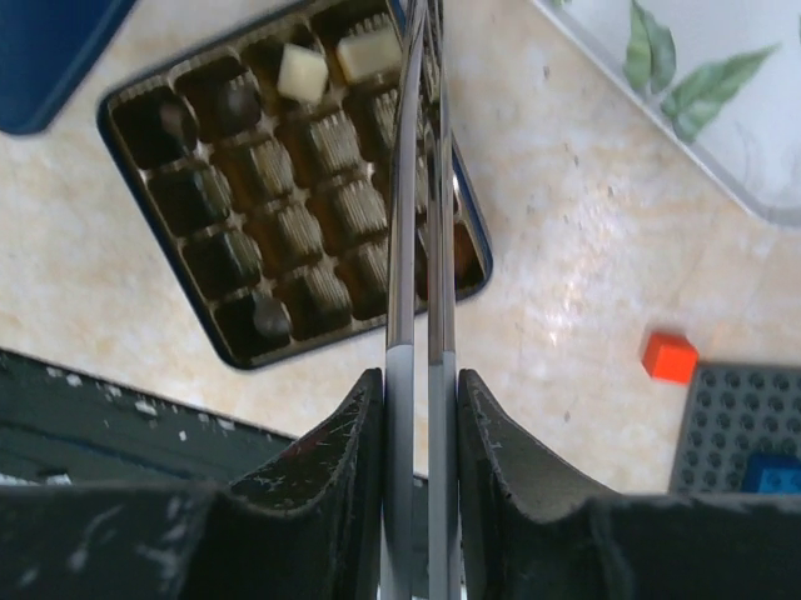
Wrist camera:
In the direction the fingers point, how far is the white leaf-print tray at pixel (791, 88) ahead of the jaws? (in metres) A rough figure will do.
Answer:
approximately 0.22 m
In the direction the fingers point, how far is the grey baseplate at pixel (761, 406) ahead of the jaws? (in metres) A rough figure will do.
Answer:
approximately 0.10 m
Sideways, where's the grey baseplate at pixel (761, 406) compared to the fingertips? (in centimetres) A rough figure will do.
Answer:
23 cm to the right
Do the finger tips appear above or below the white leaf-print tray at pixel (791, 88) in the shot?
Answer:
below
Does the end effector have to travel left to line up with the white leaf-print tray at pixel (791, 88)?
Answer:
nope
